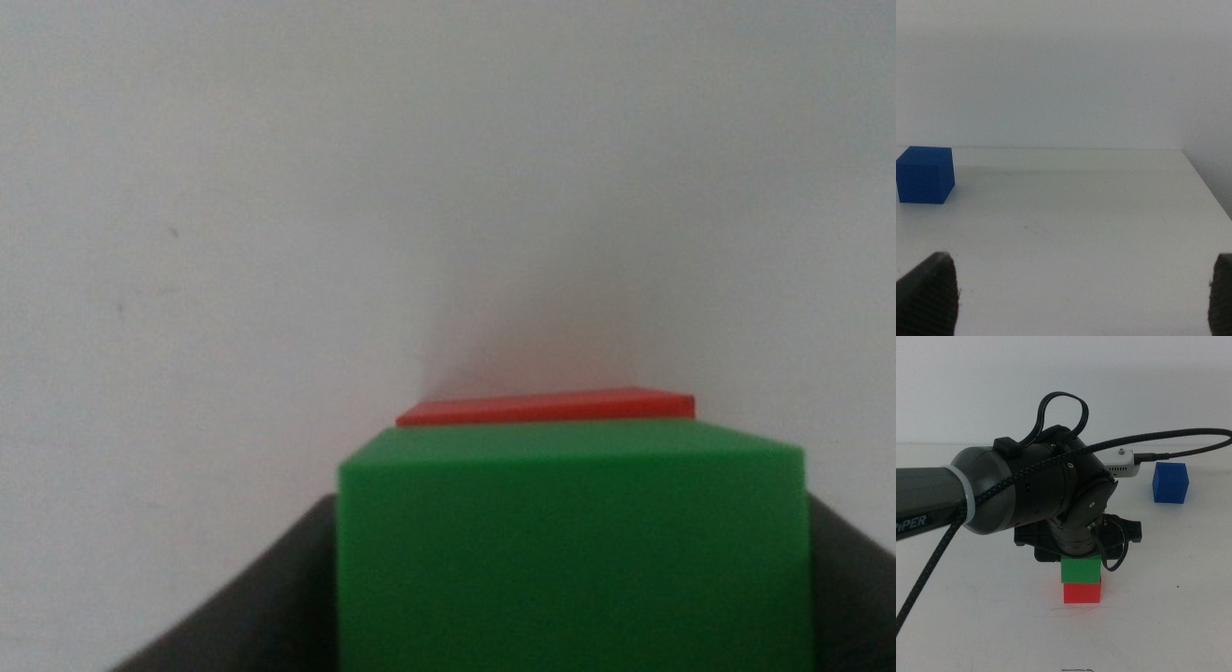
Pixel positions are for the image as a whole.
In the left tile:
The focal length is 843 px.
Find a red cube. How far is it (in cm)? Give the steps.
Pixel: (549, 406)
Edges: (407, 412), (694, 401)
Size in the image = √((694 - 407)² + (412 - 401)²) = 287 px
Physical size ≈ 6.3 cm
Depth = focal length × physical size / size in the image = 843 × 6.3 / 287 = 18.5 cm
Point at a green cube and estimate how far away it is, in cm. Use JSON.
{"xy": [573, 558], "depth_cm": 9.4}
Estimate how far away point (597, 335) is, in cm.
19.1
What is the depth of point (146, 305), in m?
0.185
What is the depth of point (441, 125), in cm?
19.1
